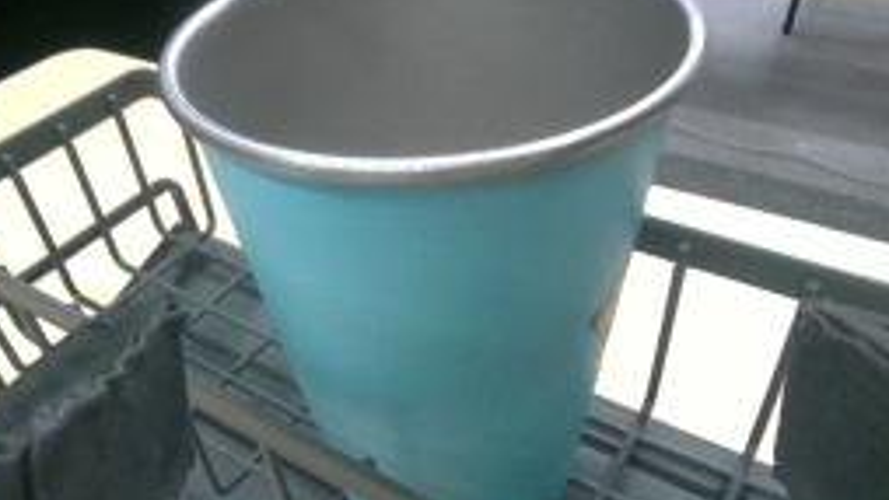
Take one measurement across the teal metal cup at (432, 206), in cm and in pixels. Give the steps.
Physical size ≈ 7.1 cm
Edge pixels: (189, 131), (624, 266)
Apparent size = sqrt((624 - 189)^2 + (266 - 131)^2) = 455 px
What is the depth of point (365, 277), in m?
0.111
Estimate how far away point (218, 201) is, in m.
0.373
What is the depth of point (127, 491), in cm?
8.1
